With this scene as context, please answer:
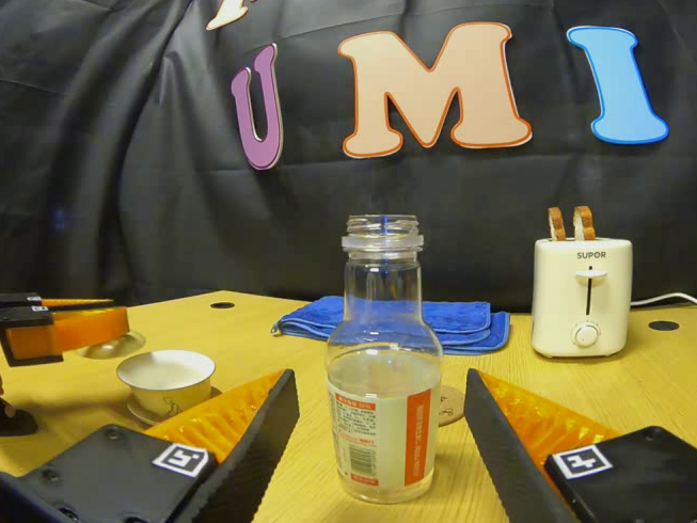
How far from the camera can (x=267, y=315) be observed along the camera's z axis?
0.670 meters

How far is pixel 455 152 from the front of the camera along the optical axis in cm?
57.8

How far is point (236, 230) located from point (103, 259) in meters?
0.417

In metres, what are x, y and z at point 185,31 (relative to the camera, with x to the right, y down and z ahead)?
(-0.610, -0.864, 0.811)

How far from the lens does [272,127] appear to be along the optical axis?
0.734 m

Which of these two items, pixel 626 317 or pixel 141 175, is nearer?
pixel 626 317

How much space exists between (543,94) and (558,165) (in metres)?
0.160

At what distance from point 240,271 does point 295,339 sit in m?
0.416

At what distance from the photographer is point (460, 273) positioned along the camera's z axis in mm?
619

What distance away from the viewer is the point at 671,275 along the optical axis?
0.426m

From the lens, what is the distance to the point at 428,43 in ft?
1.808

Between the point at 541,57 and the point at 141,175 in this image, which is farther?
the point at 141,175

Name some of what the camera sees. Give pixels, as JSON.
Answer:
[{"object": "lid", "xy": [113, 348]}, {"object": "water bottle", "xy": [383, 370]}, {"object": "uncovered teacup", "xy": [167, 380]}]

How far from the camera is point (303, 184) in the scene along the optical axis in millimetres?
733

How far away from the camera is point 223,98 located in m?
0.800

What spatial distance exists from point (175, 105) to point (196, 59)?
0.602 ft

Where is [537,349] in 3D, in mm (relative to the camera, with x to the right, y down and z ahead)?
(239, 137, 378)

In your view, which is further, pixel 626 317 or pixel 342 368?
pixel 626 317
